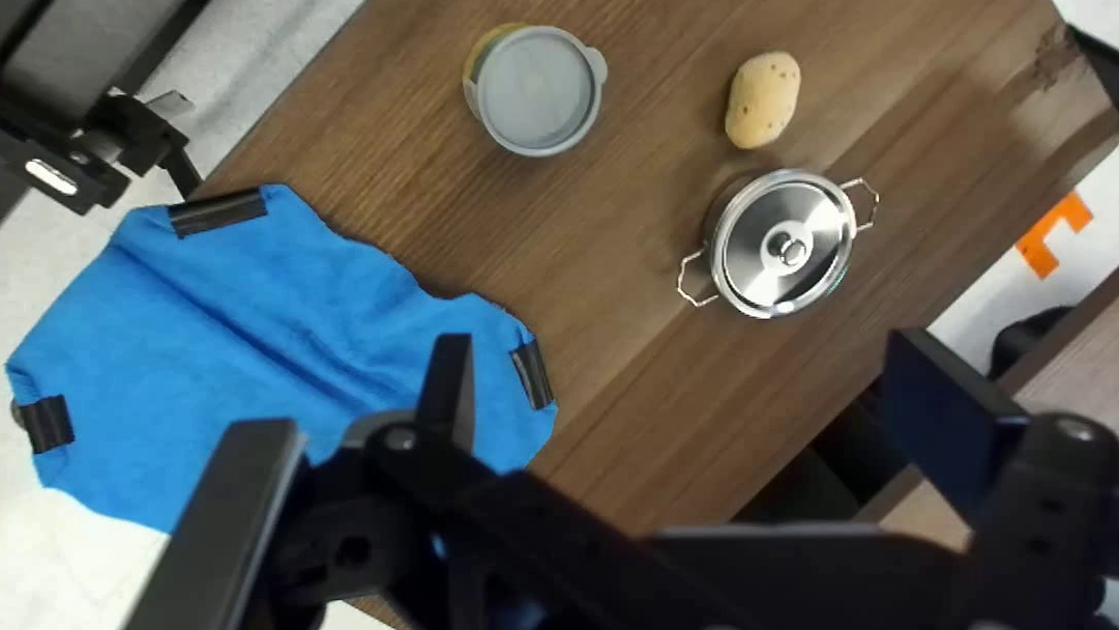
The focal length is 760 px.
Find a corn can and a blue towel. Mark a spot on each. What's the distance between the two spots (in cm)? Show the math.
Corn can: pixel (537, 95), depth ≈ 39.6 cm
Blue towel: pixel (203, 379), depth ≈ 46.0 cm
Difference across the image ≈ 25.7 cm
Depth difference = 46.0 - 39.6 = 6.4 cm
Total distance = √(difference across the image² + depth difference²) = √(25.7² + 6.4²) = 26.5 cm
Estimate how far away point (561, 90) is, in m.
0.40
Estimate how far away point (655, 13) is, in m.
0.44
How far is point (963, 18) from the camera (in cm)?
48.7
